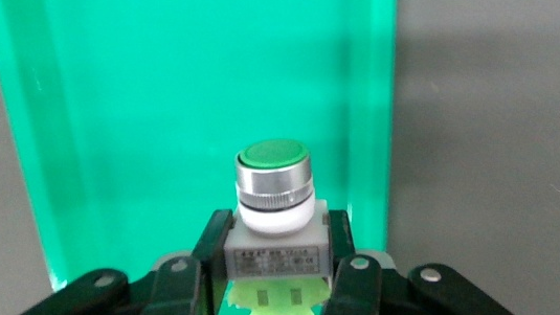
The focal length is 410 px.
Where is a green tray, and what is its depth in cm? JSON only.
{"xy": [160, 43], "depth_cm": 28.9}
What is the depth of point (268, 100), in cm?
29.9
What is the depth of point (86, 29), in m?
0.288
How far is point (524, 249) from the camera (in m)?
0.335
